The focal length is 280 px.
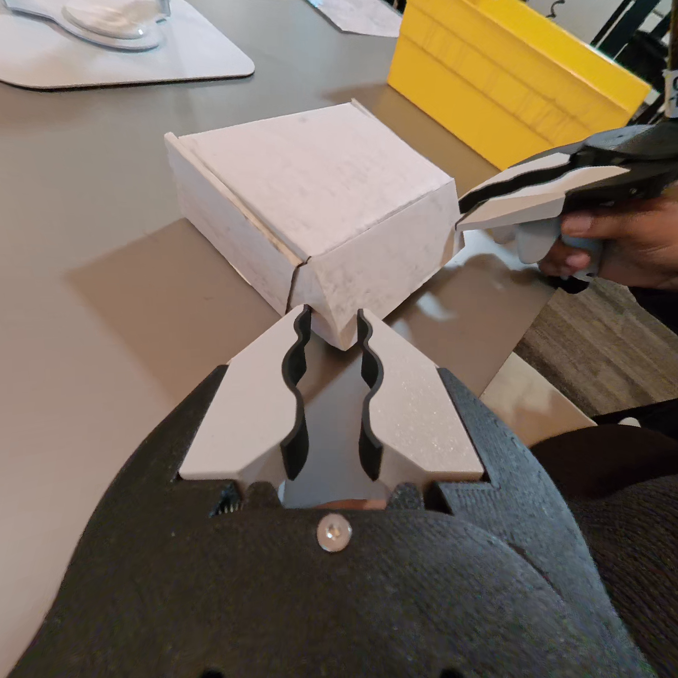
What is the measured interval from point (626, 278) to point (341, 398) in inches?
11.26

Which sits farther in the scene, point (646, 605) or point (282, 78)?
point (282, 78)

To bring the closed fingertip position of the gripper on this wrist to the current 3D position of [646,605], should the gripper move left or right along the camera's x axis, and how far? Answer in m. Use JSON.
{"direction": "right", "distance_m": 0.158}

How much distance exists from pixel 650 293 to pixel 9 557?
46.0 centimetres

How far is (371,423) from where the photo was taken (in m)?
0.075

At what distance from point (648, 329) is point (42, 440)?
2.466 metres

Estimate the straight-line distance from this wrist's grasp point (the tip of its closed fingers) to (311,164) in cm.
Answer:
9.3

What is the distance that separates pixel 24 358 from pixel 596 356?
192.2 cm

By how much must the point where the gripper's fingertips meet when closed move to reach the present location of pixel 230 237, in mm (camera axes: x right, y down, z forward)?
(-63, -44, 12)

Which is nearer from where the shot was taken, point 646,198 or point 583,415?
point 646,198

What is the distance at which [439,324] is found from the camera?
21.8 centimetres

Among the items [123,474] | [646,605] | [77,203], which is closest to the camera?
[123,474]

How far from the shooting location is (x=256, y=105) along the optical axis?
0.933ft

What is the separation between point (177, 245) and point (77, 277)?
0.055 meters

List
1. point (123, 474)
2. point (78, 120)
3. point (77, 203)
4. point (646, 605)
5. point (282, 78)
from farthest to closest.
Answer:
1. point (282, 78)
2. point (78, 120)
3. point (77, 203)
4. point (646, 605)
5. point (123, 474)

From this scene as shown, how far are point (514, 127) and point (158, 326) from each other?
0.428m

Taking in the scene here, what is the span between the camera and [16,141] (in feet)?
0.608

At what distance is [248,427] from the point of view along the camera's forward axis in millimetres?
74

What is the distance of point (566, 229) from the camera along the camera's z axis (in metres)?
0.205

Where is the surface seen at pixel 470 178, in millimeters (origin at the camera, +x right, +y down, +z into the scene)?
(157, -191, 340)

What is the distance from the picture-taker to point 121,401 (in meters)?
0.136

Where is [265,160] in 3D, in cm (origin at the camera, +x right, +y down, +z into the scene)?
(-4.1, -10.1, 16.1)

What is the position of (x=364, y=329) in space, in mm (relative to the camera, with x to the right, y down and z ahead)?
(11, -4, 125)

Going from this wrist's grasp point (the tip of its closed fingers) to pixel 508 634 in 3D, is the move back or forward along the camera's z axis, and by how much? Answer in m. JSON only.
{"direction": "back", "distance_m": 0.113}

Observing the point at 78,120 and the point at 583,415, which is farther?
the point at 583,415

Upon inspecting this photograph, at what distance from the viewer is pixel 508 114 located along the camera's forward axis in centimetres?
33.0

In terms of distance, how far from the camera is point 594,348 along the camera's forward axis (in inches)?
56.87
